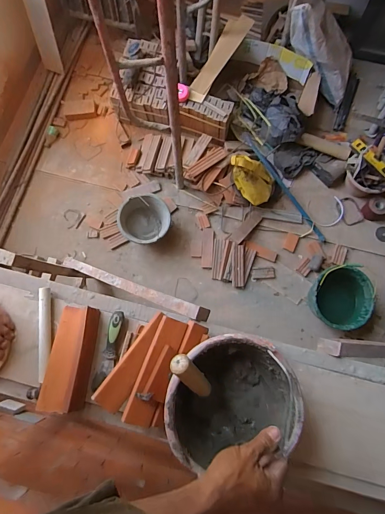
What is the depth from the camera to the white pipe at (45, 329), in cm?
76.4
